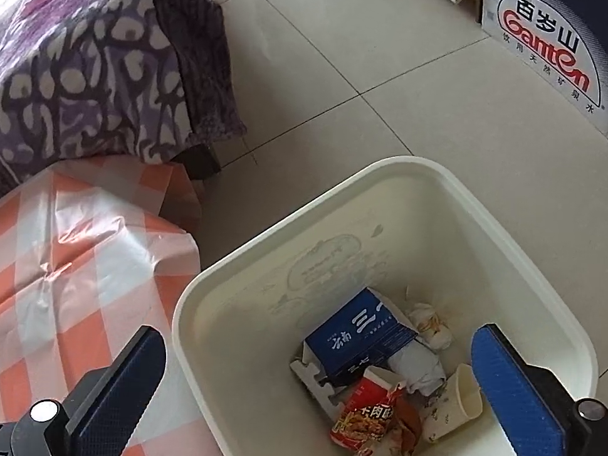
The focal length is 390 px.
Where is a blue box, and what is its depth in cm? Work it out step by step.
Position in the image: (363, 334)
Opposite edges: (337, 312), (377, 364)
Size in the image = √((377 − 337)² + (364 − 312)²) = 66 px
Actual size ≈ 7.5 cm
Depth = focal length × actual size ÷ size in the image = 390 × 7.5 ÷ 66 = 44.3 cm
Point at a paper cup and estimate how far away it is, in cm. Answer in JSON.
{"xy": [457, 405], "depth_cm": 34.5}
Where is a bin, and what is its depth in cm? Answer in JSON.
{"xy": [402, 226], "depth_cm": 33.3}
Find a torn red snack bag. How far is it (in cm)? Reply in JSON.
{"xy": [367, 416], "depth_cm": 36.3}
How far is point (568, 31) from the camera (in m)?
0.474
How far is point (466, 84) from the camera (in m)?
0.632
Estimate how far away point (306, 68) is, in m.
0.731
